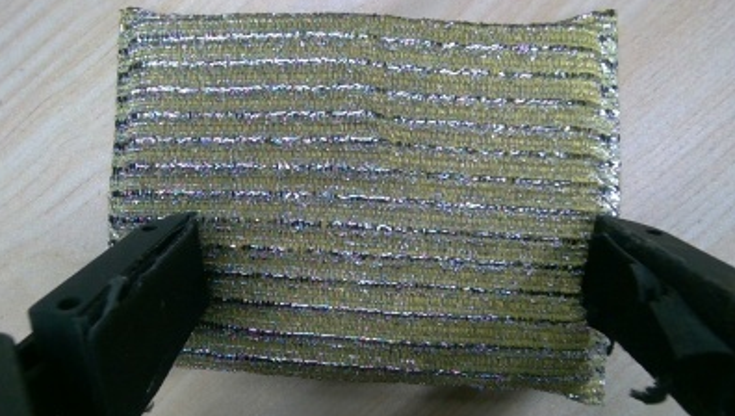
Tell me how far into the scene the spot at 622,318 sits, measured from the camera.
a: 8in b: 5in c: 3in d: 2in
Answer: c
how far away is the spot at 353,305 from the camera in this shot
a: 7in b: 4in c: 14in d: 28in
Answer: b
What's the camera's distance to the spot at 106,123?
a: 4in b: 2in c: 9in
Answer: a
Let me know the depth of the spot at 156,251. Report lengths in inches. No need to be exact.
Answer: 3in
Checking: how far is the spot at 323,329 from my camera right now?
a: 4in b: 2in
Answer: a
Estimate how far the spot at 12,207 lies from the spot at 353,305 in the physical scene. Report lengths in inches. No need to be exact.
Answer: 4in
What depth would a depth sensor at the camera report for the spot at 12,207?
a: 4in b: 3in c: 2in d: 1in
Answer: a
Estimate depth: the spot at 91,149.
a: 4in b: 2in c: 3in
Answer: a
